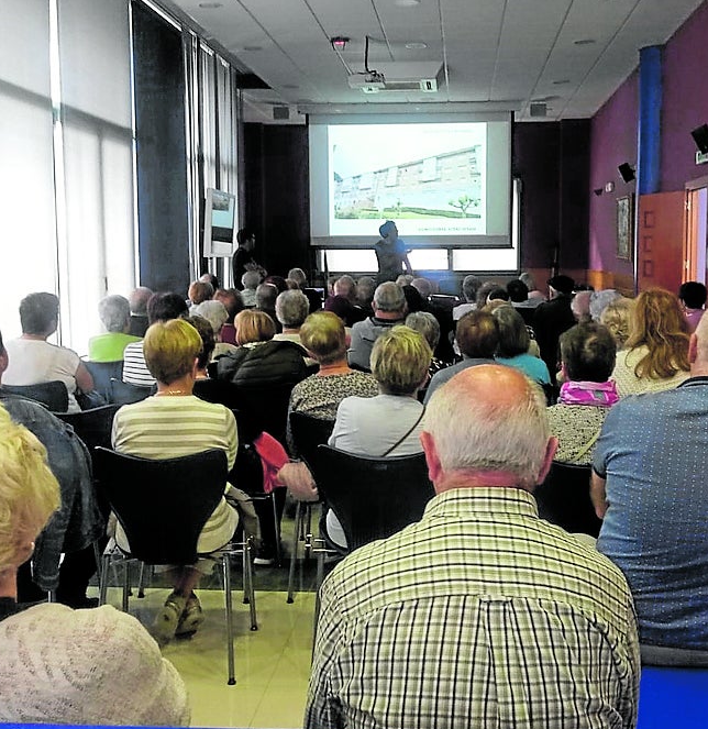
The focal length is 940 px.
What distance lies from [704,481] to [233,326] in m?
4.76

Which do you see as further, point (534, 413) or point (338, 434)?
point (338, 434)

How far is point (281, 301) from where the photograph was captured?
560 centimetres

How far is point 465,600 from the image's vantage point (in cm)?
135

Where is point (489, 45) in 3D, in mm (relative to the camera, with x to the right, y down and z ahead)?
(1467, -3446, 10108)

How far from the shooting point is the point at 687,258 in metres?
9.31

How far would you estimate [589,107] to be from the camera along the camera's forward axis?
14.5 metres

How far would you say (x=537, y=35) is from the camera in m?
9.63

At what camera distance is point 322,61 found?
1087 centimetres

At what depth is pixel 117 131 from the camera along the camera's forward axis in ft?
28.1

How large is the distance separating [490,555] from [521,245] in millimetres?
15288

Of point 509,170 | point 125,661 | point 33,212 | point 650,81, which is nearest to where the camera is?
point 125,661

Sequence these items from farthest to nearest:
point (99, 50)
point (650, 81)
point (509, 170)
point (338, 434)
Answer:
1. point (509, 170)
2. point (650, 81)
3. point (99, 50)
4. point (338, 434)

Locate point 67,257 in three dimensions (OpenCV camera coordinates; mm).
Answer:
(-2246, -837, 7389)

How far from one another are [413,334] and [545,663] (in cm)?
209

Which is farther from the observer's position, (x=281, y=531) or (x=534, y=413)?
(x=281, y=531)

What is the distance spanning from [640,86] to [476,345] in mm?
7547

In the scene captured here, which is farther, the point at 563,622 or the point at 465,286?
the point at 465,286

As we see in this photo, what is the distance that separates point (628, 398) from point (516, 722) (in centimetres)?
123

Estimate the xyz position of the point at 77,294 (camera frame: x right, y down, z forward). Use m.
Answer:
(-2.24, -0.57, 7.64)

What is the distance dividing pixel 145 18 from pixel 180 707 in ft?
27.3

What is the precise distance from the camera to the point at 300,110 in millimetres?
14388

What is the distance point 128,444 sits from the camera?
3400 millimetres
